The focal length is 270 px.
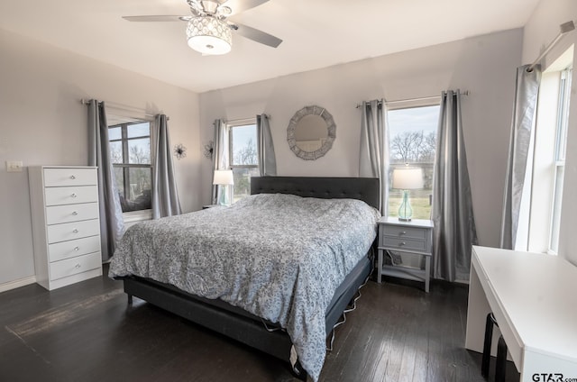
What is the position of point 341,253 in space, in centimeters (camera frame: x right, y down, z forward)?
(39, 46, 195)

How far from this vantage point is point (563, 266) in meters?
1.41

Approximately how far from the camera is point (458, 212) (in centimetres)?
287

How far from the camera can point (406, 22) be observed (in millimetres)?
2523

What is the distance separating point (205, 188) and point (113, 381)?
356 cm

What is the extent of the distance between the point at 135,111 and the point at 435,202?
13.6 ft

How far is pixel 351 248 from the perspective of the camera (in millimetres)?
2131

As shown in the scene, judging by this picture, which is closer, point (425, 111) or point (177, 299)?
point (177, 299)

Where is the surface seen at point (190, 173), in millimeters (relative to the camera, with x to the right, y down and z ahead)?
(-1753, -315, 4758)

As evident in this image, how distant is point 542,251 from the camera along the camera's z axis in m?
2.21

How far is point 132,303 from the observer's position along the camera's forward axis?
8.29ft

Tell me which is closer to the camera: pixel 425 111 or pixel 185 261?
pixel 185 261

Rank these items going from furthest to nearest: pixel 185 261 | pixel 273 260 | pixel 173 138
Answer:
pixel 173 138
pixel 185 261
pixel 273 260

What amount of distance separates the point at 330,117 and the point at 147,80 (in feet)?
9.13

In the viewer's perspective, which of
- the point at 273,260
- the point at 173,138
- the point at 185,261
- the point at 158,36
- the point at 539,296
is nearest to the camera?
the point at 539,296

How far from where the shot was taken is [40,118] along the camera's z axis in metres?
2.96

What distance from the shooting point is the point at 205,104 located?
4.76 metres

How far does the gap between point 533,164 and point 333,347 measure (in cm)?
224

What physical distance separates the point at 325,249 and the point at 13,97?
11.6 feet

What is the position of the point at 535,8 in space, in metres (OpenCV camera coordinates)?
(2.11, -1.56, 2.28)

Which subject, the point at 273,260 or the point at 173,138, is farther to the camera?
the point at 173,138

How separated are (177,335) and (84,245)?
1.87 metres

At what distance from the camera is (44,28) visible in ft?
8.70
